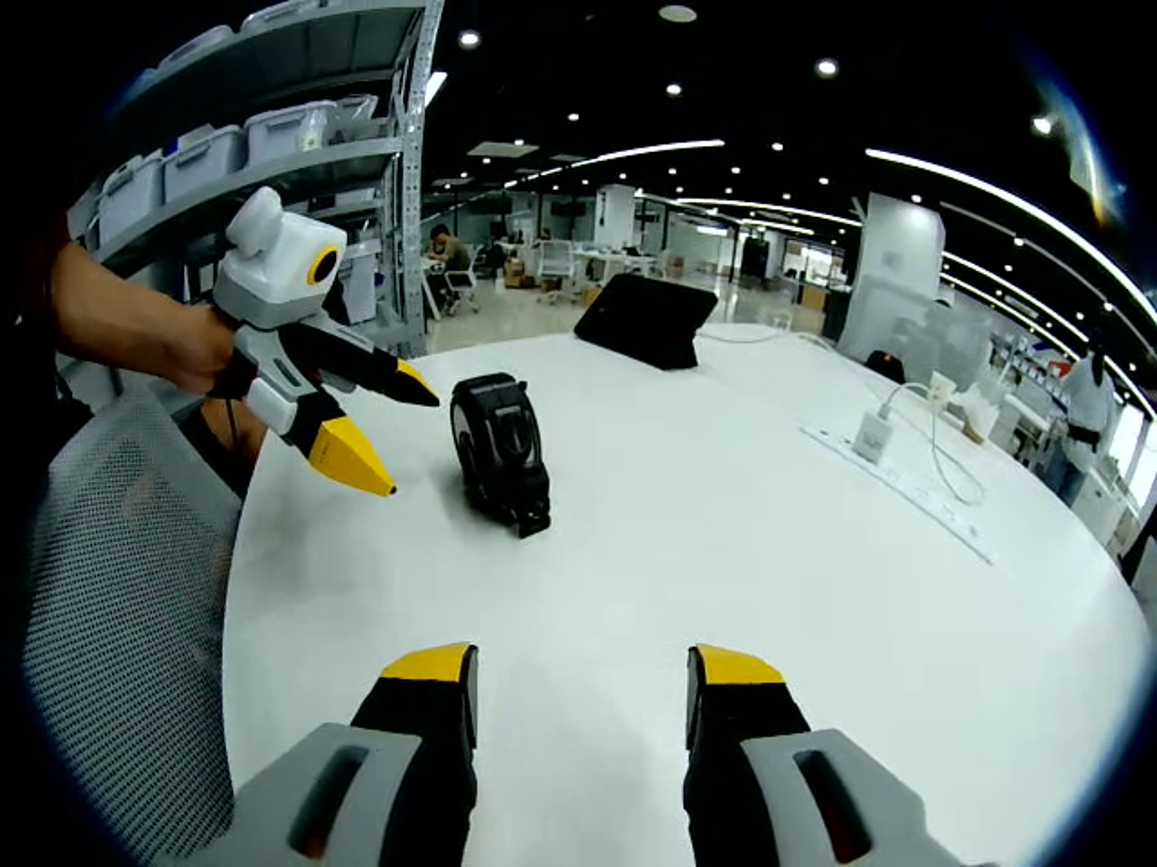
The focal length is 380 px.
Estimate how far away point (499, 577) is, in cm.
21.8
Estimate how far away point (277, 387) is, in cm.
14.1
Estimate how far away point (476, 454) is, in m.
0.248
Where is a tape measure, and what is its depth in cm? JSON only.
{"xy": [498, 443], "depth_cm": 23.2}
